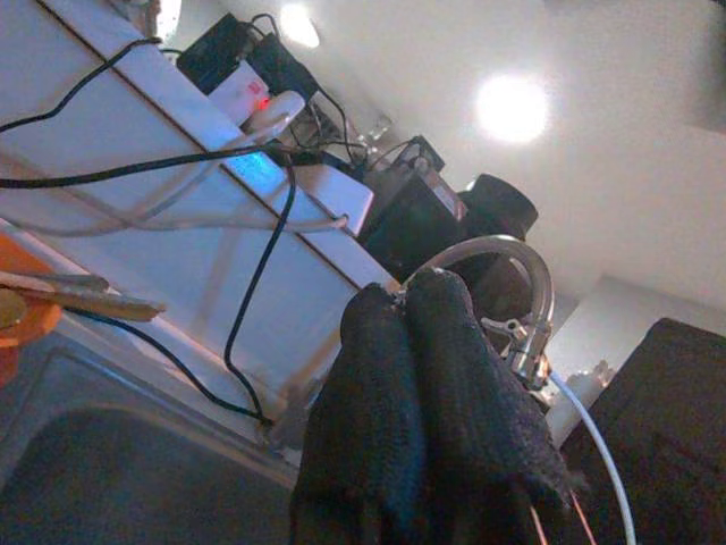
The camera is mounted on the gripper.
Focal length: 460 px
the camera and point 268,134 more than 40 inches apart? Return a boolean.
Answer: false
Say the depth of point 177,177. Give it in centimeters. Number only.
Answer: 43.2
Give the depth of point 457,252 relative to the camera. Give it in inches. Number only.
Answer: 19.2
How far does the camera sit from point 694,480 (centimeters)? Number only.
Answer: 51.3
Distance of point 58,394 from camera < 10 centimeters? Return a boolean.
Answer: false
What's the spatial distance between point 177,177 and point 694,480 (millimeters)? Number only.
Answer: 639
